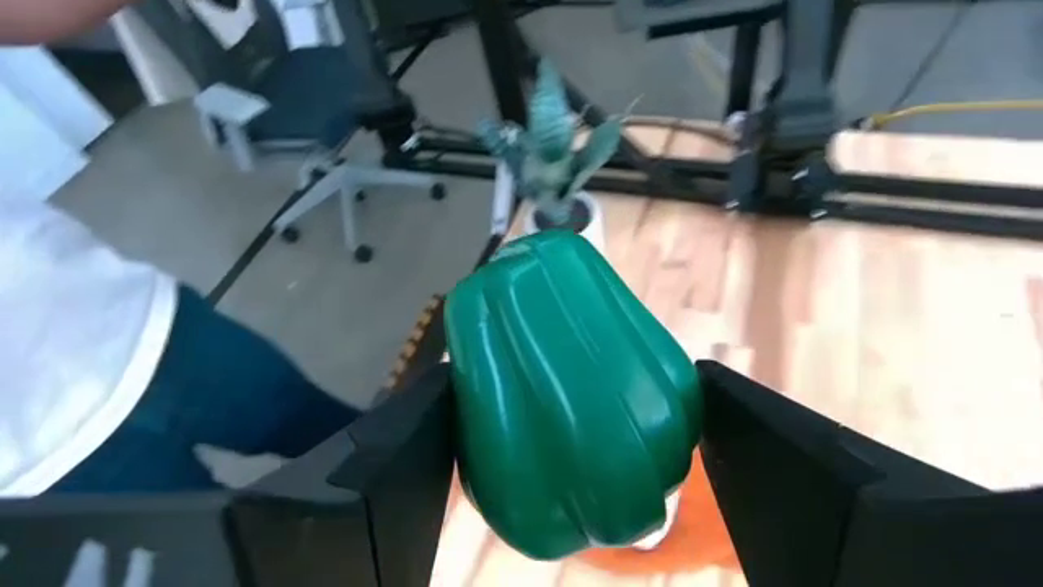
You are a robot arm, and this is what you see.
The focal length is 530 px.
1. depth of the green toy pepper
~8.4 cm
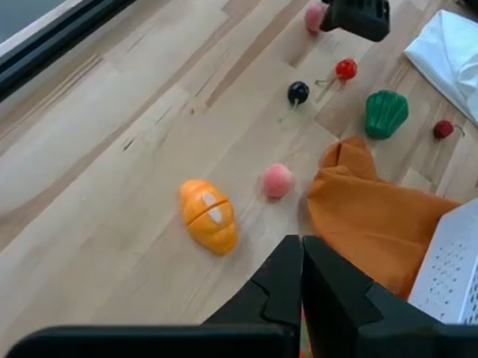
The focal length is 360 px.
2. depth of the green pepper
~40.1 cm
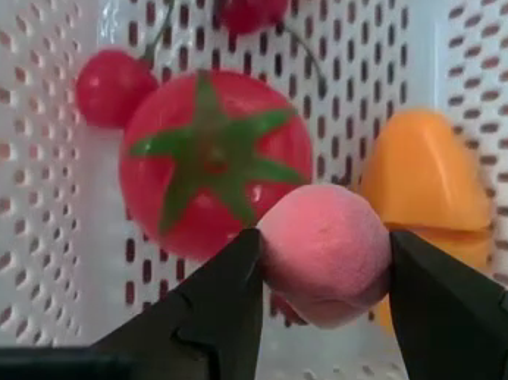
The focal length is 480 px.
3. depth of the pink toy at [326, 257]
~10.0 cm
